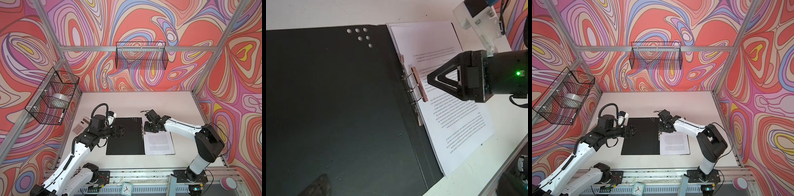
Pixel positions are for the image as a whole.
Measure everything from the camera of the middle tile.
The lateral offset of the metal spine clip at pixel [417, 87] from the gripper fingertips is 1.4 cm to the right.
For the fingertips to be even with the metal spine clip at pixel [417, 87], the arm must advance 24.7 cm.
